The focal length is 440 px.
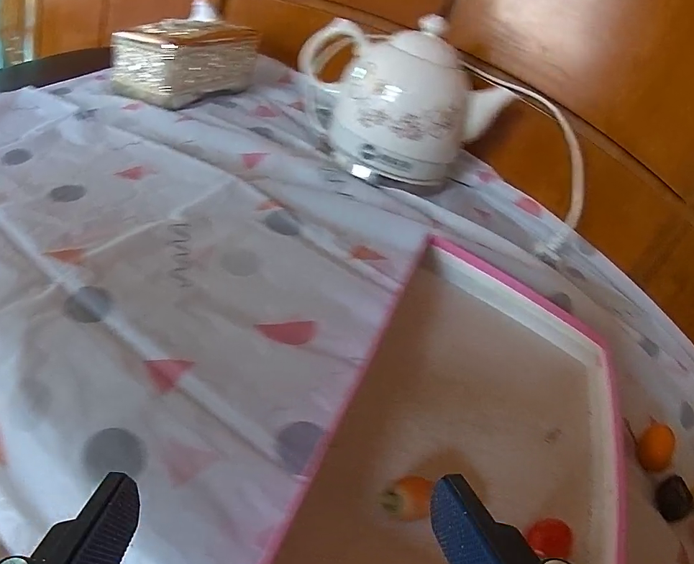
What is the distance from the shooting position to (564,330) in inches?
13.64

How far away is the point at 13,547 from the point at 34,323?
0.125 m

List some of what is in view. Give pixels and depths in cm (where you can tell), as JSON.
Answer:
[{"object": "red tomato", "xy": [549, 535], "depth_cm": 18.7}, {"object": "dark round fruit", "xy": [674, 498]}, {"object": "pink-rimmed tray", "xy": [611, 431], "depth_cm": 26.3}, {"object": "white kettle", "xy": [395, 108], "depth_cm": 42.4}, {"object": "small carrot", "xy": [406, 496], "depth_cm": 18.2}, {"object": "woven tissue box", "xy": [182, 61], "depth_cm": 45.7}]

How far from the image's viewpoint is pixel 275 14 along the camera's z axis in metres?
0.619

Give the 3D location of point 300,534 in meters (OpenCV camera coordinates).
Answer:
(-0.018, 0.109, 0.169)

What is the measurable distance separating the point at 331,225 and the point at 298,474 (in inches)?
8.83

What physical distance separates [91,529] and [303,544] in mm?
121

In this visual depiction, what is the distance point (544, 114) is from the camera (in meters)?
0.495

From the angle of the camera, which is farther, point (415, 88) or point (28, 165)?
point (415, 88)

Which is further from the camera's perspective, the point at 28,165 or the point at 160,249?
the point at 28,165

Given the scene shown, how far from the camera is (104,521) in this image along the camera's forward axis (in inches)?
2.92

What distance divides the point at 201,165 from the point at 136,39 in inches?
9.36

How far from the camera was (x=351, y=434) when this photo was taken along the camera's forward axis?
0.219 metres

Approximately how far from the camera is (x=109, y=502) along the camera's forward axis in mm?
80

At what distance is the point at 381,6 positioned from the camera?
0.537 meters

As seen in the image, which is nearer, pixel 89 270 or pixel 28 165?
pixel 89 270

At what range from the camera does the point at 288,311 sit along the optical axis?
0.280 m

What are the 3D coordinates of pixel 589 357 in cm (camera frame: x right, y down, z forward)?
(21.6, 5.6, 34.5)
